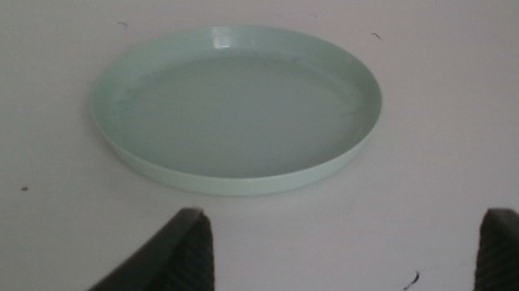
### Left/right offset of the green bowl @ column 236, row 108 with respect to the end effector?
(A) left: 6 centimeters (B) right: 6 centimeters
A

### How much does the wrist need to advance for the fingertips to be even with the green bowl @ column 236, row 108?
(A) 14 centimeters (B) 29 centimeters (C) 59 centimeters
B

